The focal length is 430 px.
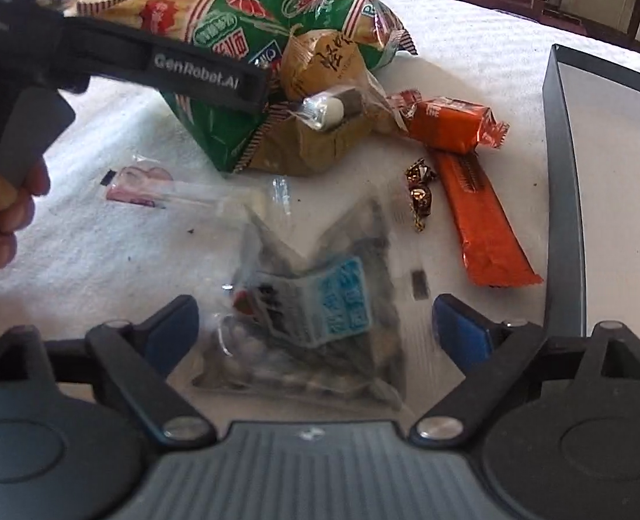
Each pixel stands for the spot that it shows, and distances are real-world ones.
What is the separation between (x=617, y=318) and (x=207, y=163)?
23.0cm

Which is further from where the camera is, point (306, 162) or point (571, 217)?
point (306, 162)

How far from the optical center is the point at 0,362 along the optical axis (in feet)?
0.213

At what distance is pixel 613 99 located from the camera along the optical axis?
27.0cm

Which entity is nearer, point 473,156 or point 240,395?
point 240,395

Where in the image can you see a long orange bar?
[486,220]

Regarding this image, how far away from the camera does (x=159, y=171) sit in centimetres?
23.2

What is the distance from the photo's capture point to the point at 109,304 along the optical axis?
17.5 cm

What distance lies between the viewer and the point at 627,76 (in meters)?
0.255

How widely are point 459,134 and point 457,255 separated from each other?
7.0 cm

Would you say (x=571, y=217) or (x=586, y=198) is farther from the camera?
(x=586, y=198)

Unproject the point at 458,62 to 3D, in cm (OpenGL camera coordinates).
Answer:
(12.0, 16.6, -33.1)

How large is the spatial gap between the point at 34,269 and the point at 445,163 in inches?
8.76

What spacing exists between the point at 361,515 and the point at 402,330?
0.409 ft

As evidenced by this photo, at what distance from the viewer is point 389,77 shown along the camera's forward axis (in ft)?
1.016

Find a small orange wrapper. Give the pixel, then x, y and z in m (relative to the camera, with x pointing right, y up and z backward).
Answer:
(448, 121), at (0.069, 0.073, -0.217)

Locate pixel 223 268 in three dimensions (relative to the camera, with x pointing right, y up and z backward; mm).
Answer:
(-43, -4, -190)

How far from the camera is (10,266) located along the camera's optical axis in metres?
0.184

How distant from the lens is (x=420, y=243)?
200mm

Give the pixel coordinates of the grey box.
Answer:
[564, 165]
